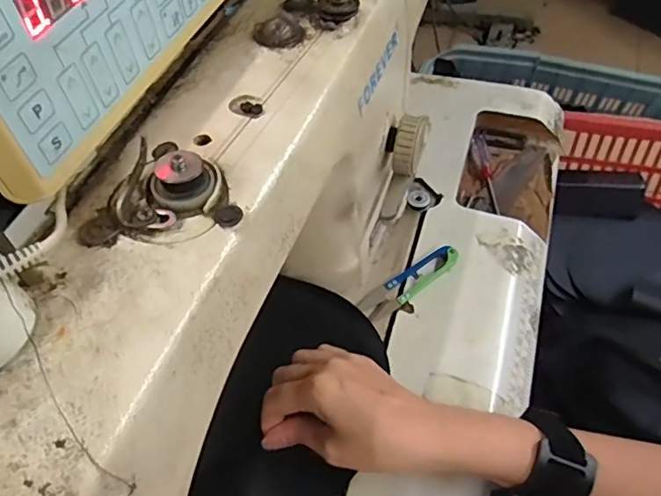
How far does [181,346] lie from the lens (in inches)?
8.15

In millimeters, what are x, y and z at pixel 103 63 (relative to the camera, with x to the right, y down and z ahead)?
(-100, -81, 242)

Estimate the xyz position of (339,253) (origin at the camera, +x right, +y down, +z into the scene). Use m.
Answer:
(0.007, 0.004, 0.432)

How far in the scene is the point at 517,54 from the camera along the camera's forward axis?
1230 millimetres

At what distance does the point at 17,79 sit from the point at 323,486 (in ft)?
0.988

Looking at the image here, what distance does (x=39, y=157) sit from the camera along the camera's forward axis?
220mm

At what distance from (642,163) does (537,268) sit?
409 mm

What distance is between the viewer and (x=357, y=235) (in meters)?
0.423

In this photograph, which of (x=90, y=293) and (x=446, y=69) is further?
(x=446, y=69)

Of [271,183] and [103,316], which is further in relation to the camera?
[271,183]

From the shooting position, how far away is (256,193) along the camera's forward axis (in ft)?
0.814

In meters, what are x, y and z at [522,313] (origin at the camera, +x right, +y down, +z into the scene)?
(0.162, 0.055, 0.467)

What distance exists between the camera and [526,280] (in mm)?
487

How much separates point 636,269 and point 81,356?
72.1 centimetres

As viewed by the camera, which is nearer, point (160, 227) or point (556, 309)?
point (160, 227)

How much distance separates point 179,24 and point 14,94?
0.363ft

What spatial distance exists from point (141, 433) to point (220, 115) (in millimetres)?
152

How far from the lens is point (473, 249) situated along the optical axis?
49.7cm

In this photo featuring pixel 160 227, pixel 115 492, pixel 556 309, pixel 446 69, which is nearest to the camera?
pixel 115 492

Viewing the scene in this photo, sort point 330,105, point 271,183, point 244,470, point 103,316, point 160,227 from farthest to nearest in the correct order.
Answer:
point 244,470 > point 330,105 > point 271,183 > point 160,227 > point 103,316

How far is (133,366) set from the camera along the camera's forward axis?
19.4 cm

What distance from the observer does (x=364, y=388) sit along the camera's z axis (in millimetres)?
349

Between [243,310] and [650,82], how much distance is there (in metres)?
1.188
